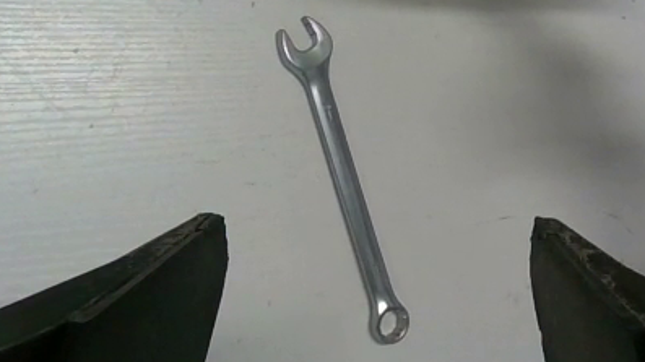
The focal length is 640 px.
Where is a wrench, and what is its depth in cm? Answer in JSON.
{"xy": [387, 320], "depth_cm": 36.9}
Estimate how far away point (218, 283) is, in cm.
14.4
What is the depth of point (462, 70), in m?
0.414
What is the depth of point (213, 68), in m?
0.322
